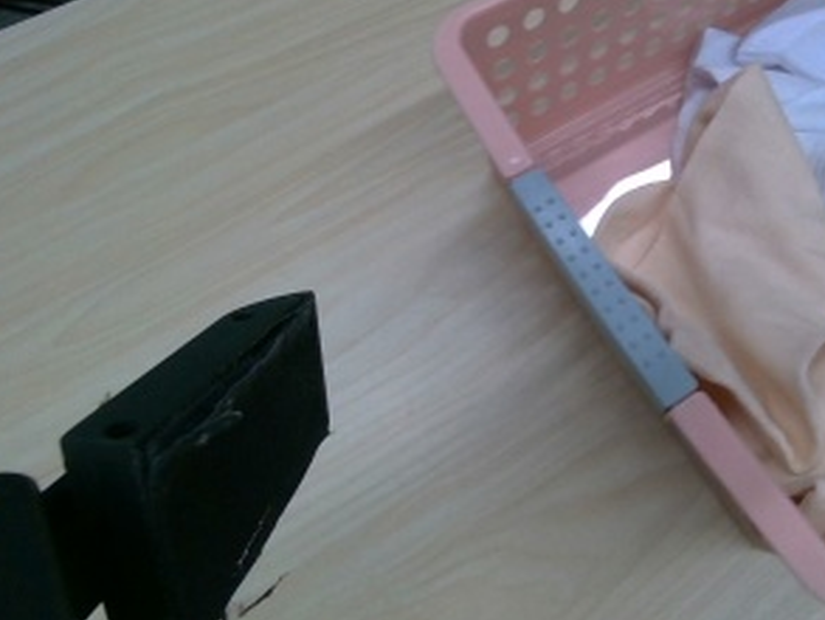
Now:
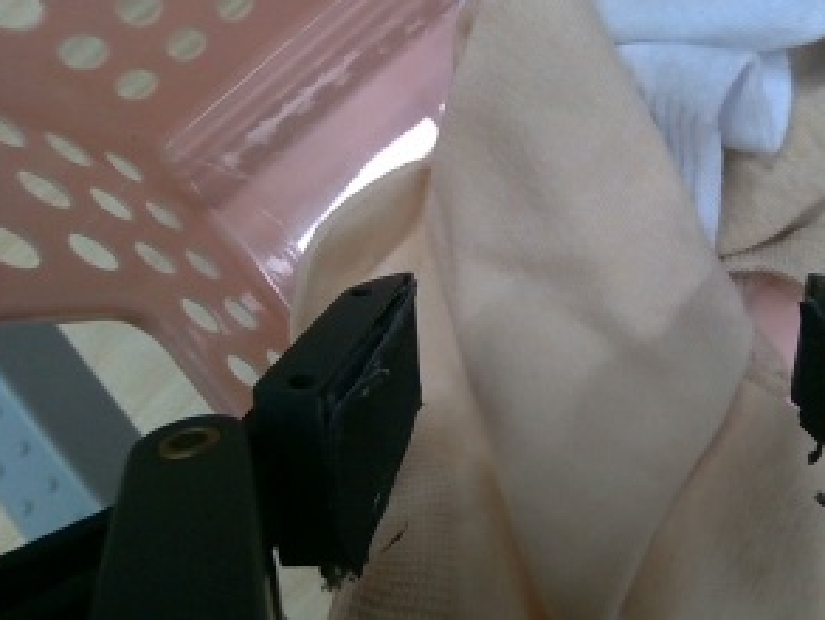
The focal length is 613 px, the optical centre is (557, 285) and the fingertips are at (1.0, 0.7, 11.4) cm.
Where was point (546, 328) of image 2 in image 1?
[750, 258]
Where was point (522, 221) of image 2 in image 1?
[739, 204]
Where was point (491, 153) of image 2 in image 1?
[721, 171]
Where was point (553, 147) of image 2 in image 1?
[761, 168]
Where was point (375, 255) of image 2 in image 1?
[632, 229]
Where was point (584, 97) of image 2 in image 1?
[777, 148]
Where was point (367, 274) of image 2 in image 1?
[626, 239]
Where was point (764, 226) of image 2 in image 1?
out of view
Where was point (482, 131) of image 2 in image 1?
[717, 160]
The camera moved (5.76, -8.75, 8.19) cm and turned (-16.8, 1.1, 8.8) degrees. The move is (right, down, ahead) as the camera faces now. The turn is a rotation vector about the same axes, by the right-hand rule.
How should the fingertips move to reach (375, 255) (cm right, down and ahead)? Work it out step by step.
Match in image 1: (632, 229)
Lens distortion: small
Corrected for the turn = (632, 229) rotated by (16.8, -1.1, -8.8) degrees = (601, 27)
Parallax in y = 27 - 255 = -228 px
Pixels from centre = 27 - 285 = -258 px
Depth = (focal length × move down - pixels from centre × move ahead) / parallax = (613 × (-8.75) - (-258) × 8.19) / (-228) = (-5363.75 - (-2113.02)) / (-228) = -3250.73 / (-228) = 14.3 cm
Right of the camera = (x - centre x) × depth / focal length = (375 - 557) × 14.3 / 613 = -4.2 cm
Down from the camera = (y - centre y) × depth / focal length = (255 - 285) × 14.3 / 613 = -0.7 cm
Offset = (right, down, depth) - fingertips = (-4.2, -0.7, 14.3) - (1.0, 0.7, 11.4) = (-5.2, -1.4, 2.9) cm
Between the fingers? no
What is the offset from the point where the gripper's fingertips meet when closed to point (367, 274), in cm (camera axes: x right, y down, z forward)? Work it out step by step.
Match in image 1: (626, 239)
Lens distortion: small
Corrected for the turn = (626, 239) rotated by (16.8, -1.1, -8.8) degrees = (596, 39)
Parallax in y = 39 - 274 = -235 px
Pixels from centre = 39 - 285 = -246 px
Depth = (focal length × move down - pixels from centre × move ahead) / parallax = (613 × (-8.75) - (-246) × 8.19) / (-235) = (-5363.75 - (-2014.74)) / (-235) = -3349.01 / (-235) = 14.3 cm
Right of the camera = (x - centre x) × depth / focal length = (367 - 557) × 14.3 / 613 = -4.4 cm
Down from the camera = (y - centre y) × depth / focal length = (274 - 285) × 14.3 / 613 = -0.3 cm
Offset = (right, down, depth) - fingertips = (-4.4, -0.3, 14.3) - (1.0, 0.7, 11.4) = (-5.4, -1.0, 2.9) cm
Between the fingers? no
